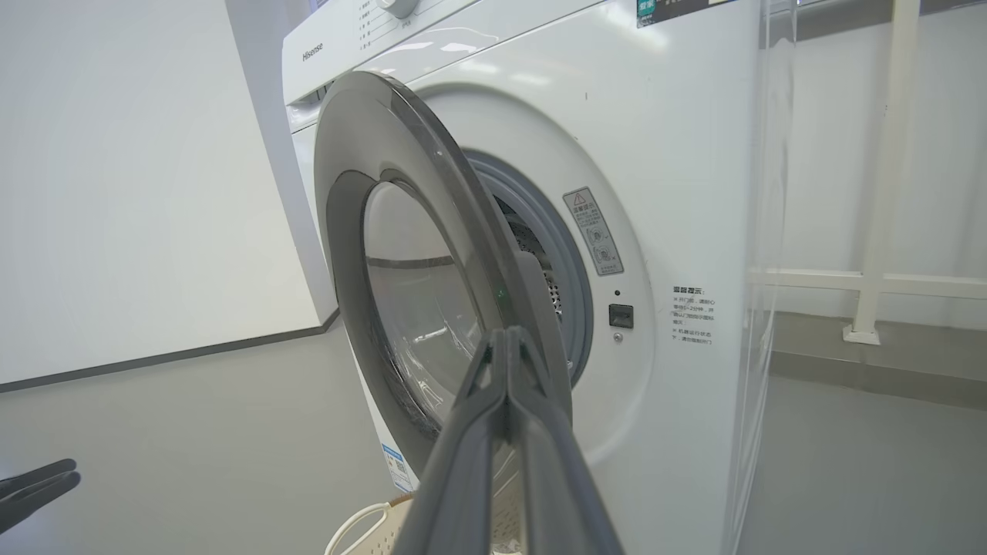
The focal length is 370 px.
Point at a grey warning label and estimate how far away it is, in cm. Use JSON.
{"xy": [594, 230], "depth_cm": 32.3}
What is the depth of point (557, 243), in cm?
34.9
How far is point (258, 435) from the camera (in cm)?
98.3
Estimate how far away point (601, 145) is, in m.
0.280
